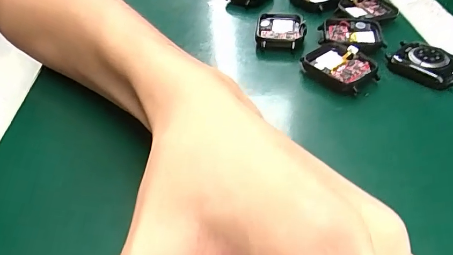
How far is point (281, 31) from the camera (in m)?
0.276
